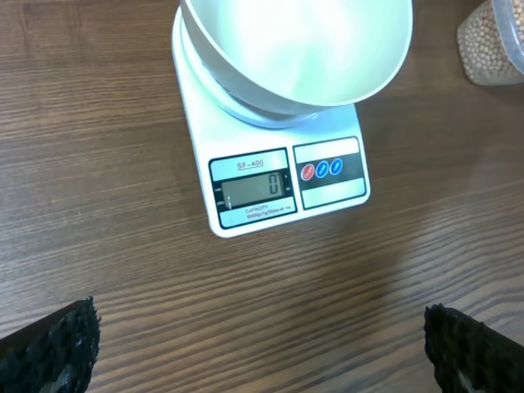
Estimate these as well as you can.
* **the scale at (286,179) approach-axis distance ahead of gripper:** 20.0cm
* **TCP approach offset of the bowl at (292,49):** 24.2cm
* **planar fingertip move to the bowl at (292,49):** right by 1.8cm; up by 5.4cm
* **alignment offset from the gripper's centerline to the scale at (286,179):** right by 1.4cm; down by 4.4cm
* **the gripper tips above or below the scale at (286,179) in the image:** below
